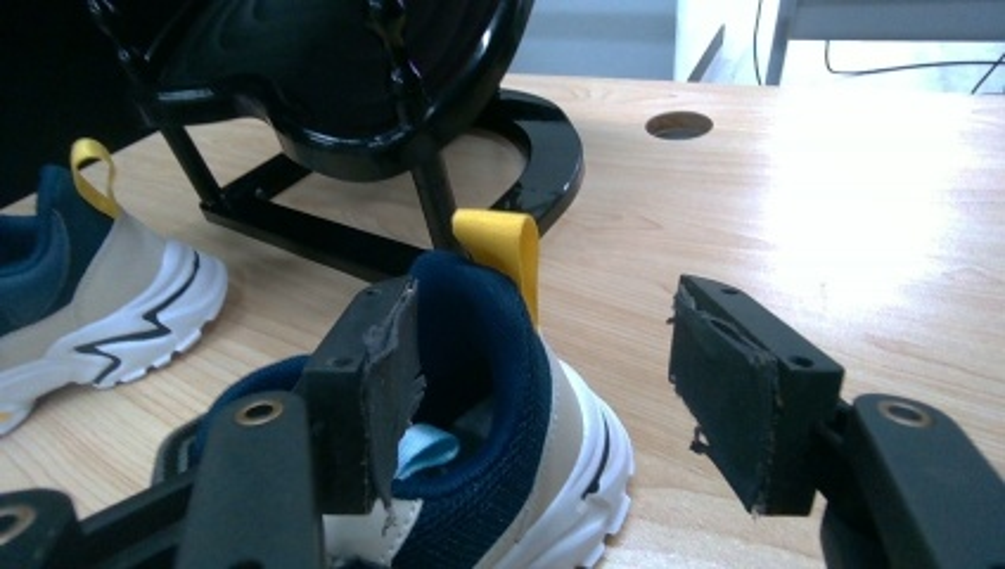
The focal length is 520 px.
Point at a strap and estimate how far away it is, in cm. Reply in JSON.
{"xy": [88, 150], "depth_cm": 24.5}
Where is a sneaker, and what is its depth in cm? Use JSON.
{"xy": [112, 290], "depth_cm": 25.9}
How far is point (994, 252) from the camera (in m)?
0.251
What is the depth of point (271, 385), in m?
0.122
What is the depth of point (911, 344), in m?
0.220
